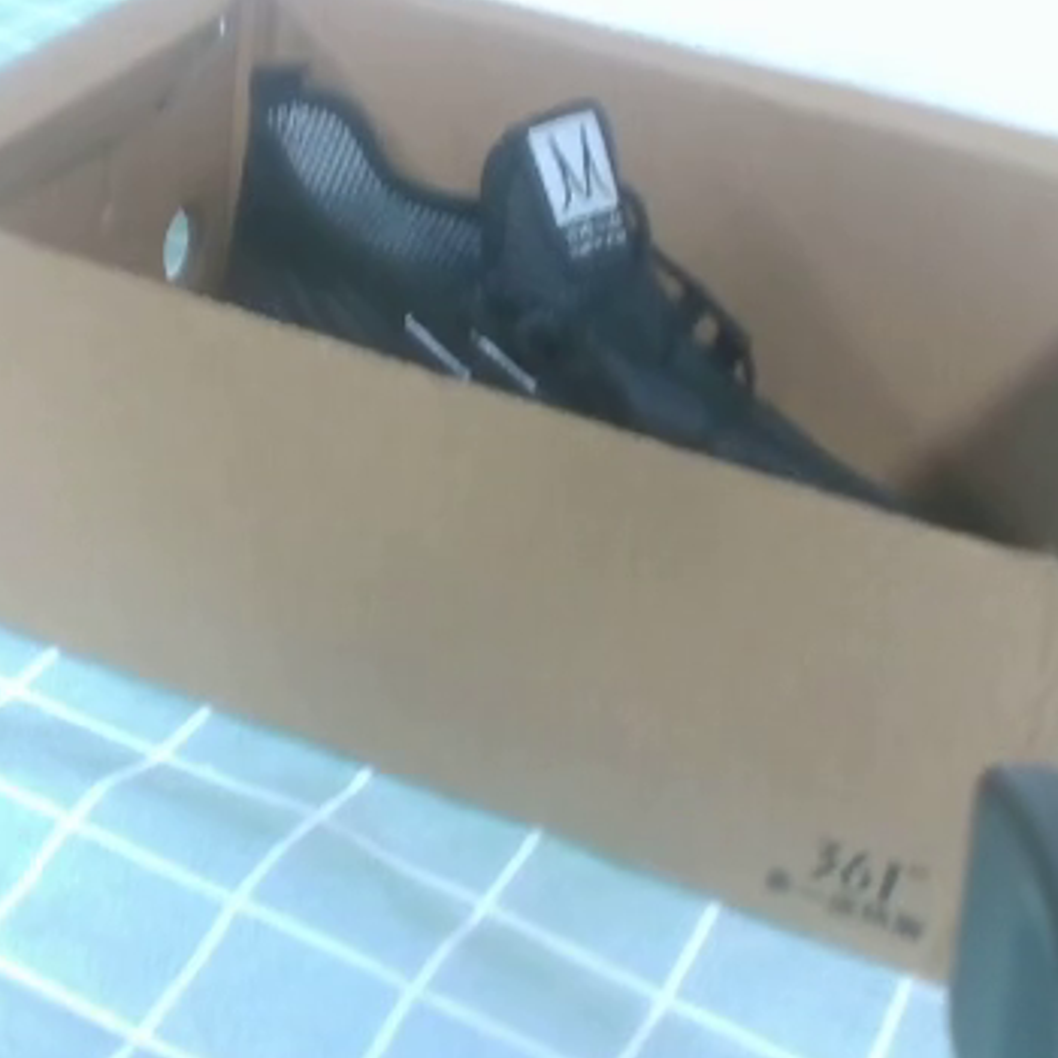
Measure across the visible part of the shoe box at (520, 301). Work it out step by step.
True span ≈ 23.4 cm
Opposite edges: (367, 760), (611, 32)
Apparent span = sqrt((611 - 367)^2 + (760 - 32)^2) = 768 px
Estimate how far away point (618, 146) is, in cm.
56.7
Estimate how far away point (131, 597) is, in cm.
52.5
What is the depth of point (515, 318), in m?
0.53
